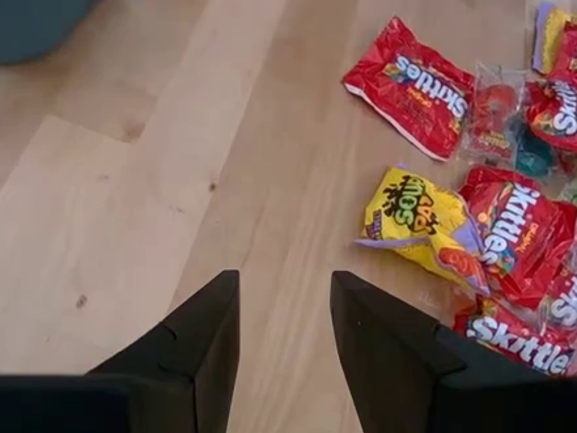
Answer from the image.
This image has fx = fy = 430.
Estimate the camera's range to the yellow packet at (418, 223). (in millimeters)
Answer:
216
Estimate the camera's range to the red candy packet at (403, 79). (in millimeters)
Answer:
272
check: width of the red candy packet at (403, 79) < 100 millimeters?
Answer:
Yes.
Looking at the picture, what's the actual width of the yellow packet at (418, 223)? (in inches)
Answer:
2.4
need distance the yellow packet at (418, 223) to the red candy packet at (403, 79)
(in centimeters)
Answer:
10.8
